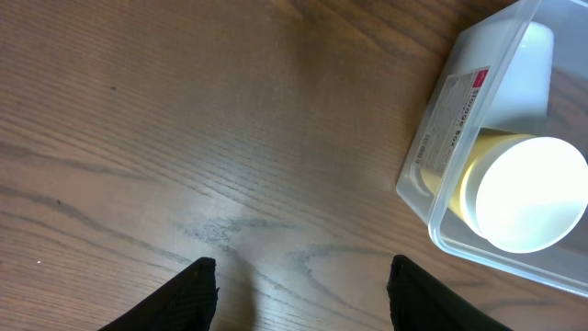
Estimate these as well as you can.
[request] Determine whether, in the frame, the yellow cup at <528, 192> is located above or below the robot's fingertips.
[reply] Above.
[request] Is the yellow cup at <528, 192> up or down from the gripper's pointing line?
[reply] down
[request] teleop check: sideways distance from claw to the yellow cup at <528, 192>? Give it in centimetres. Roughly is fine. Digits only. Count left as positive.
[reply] -15
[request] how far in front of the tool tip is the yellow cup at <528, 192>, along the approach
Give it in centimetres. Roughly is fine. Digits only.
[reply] 9
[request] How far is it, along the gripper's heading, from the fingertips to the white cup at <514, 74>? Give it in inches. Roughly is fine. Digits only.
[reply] 6
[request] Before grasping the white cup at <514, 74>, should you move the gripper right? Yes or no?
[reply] Yes.
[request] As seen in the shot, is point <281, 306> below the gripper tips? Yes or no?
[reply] Yes.
